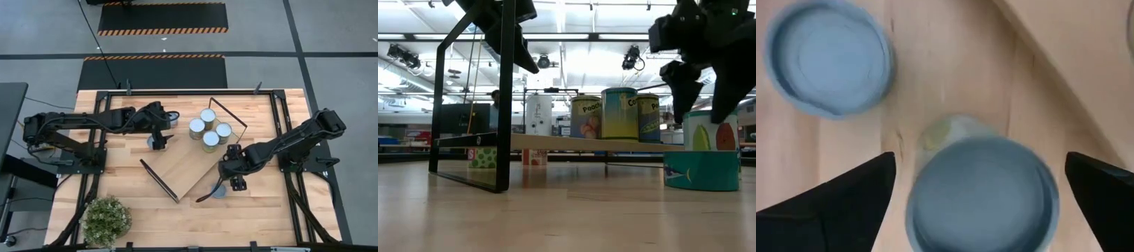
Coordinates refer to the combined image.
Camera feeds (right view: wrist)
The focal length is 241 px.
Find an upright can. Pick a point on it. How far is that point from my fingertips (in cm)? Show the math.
Where the fingertips would meet: pixel (985, 159), depth ≈ 10.9 cm
Upright can: pixel (980, 194), depth ≈ 10.1 cm
Ahead = object depth - fingertip depth = 10.1 - 10.9 = -0.8 cm
Right of the fingertips ≈ -0.3 cm
Down from the fingertips ≈ 1.3 cm
Distance = √(ahead² + right² + down²) = √((-0.8)² + (-0.3)² + 1.3²) = 1.6 cm
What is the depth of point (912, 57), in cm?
16.4
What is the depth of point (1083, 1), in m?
0.13
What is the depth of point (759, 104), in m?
0.16
